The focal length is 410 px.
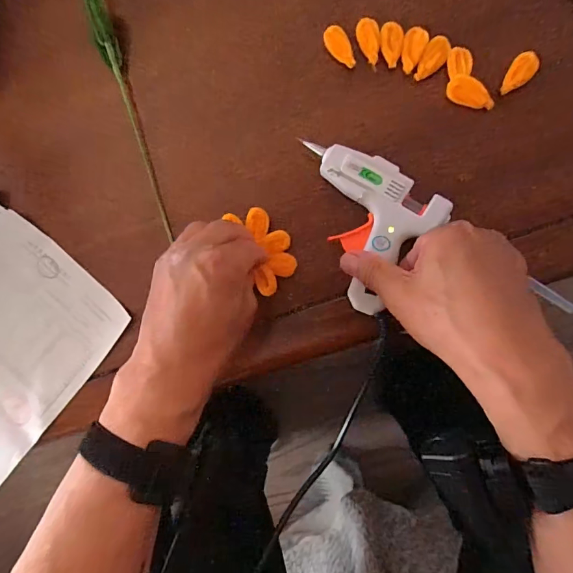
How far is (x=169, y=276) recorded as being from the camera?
278mm

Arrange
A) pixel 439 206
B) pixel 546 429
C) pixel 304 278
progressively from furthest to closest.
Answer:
pixel 304 278 > pixel 439 206 > pixel 546 429

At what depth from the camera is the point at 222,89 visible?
379 mm

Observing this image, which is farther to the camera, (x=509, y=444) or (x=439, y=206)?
(x=439, y=206)

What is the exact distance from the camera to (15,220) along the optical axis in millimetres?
408

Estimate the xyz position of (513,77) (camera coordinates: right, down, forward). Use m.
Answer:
(0.188, -0.173, 0.342)

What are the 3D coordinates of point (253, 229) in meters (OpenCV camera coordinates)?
(-0.029, -0.050, 0.359)

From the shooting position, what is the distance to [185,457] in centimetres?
41.6

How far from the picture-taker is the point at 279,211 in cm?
36.6

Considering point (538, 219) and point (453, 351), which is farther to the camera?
point (538, 219)

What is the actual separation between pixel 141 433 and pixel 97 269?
19.8 cm

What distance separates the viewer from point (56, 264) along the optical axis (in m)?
0.400

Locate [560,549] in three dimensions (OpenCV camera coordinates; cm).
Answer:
(15.3, 14.7, 23.1)

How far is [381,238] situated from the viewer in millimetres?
338

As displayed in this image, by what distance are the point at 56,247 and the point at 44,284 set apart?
3.8 cm

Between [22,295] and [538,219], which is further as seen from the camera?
[22,295]

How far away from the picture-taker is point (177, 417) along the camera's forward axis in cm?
26.4

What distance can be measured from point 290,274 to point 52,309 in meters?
0.229

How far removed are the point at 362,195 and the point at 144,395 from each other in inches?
8.82

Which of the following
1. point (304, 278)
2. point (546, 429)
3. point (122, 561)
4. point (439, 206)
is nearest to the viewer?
point (546, 429)

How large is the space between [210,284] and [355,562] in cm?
41.0

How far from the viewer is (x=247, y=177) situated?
368 mm

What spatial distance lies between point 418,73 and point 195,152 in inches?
8.11
